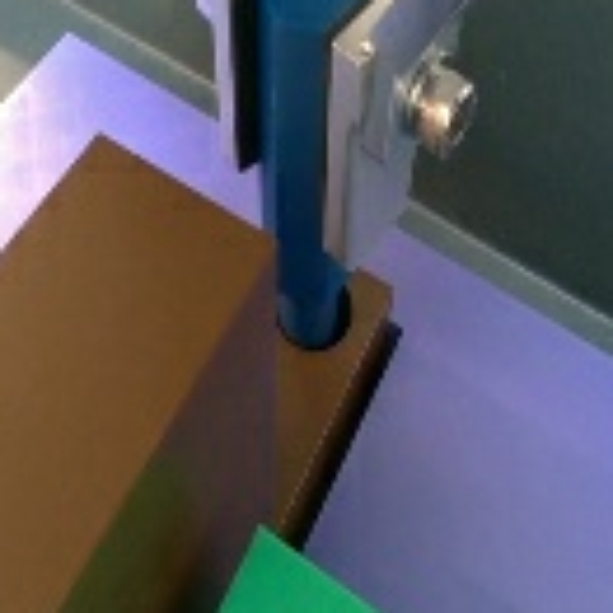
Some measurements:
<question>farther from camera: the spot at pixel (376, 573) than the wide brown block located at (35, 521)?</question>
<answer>Yes</answer>
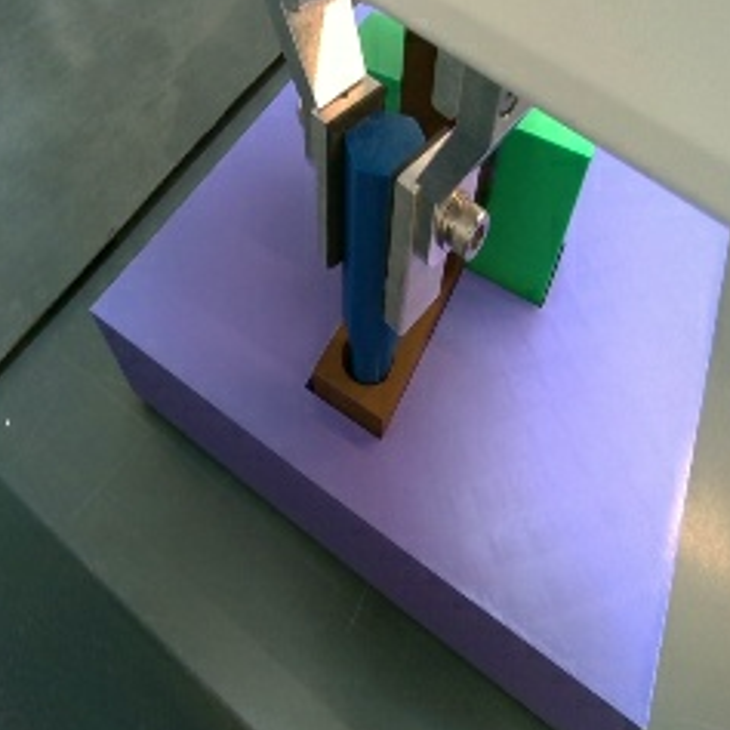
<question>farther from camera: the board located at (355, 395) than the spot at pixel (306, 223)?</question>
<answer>No</answer>
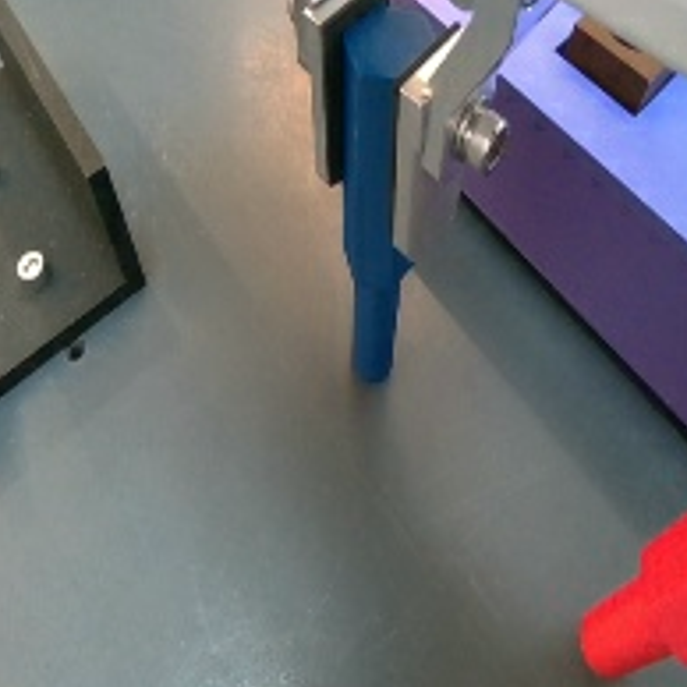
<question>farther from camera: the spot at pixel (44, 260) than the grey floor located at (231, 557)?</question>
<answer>Yes</answer>
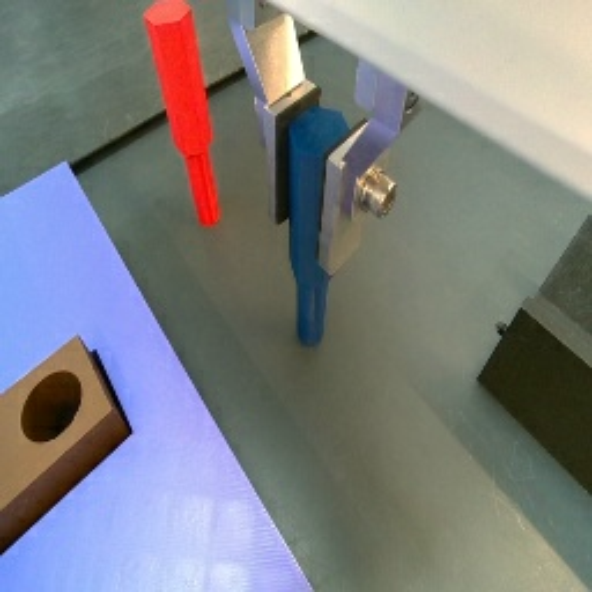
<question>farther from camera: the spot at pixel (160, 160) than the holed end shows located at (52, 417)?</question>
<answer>Yes</answer>
